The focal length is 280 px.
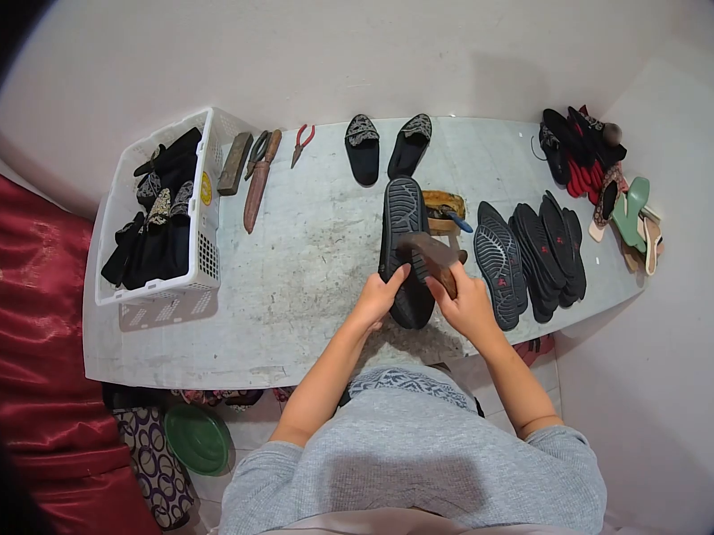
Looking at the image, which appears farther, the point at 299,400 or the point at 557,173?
the point at 557,173

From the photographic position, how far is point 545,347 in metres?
1.16

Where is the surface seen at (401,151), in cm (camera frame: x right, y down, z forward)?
(11.0, -30.1, 66.3)

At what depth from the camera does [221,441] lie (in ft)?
3.66

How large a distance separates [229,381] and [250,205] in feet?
1.36

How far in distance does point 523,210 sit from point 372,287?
46.5 centimetres

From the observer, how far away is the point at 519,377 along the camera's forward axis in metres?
0.30

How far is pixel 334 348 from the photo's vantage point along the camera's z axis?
1.250 feet

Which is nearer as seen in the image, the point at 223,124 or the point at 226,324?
the point at 226,324

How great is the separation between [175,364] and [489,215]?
857mm

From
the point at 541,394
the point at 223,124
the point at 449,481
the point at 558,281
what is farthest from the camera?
the point at 223,124

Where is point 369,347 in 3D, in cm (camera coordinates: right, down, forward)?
(2.3, 16.2, 54.1)

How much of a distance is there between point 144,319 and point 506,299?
0.91 m

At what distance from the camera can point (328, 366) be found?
37.3 centimetres

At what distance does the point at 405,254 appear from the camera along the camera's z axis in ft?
1.38

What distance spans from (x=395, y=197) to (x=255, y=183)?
402mm

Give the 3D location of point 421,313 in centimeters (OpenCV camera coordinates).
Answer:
(10.2, 7.3, 42.4)

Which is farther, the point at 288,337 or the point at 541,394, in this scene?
the point at 288,337

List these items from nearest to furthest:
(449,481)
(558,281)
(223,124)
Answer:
(449,481) → (558,281) → (223,124)

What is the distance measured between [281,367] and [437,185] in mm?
565

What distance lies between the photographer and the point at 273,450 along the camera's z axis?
0.26m

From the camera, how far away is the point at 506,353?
31.1 cm

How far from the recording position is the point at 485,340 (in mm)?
319
